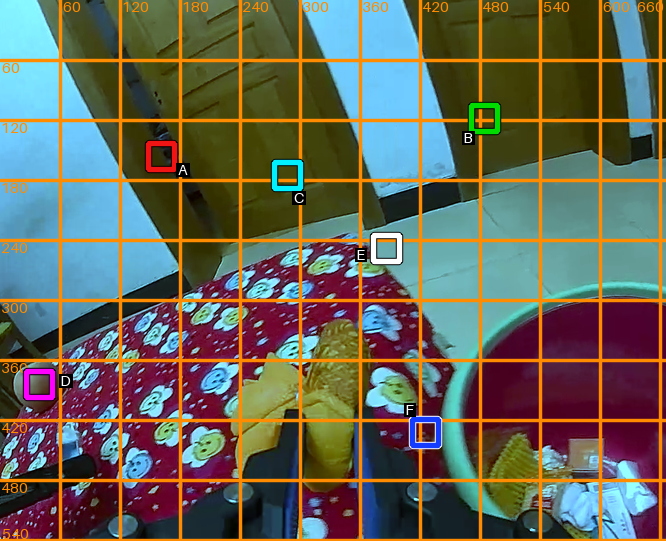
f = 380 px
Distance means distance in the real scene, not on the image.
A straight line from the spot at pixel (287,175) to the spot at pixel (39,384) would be 1.55 m long.
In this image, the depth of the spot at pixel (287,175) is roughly 1.80 m.
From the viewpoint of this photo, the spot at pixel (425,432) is 0.22 m away.
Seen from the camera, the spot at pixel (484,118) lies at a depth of 1.60 m.
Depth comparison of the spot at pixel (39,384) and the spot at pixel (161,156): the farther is the spot at pixel (161,156).
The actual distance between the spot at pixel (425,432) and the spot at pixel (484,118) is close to 1.74 m.
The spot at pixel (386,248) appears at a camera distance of 1.50 m.
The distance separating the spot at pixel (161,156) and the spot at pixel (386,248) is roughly 1.15 m.
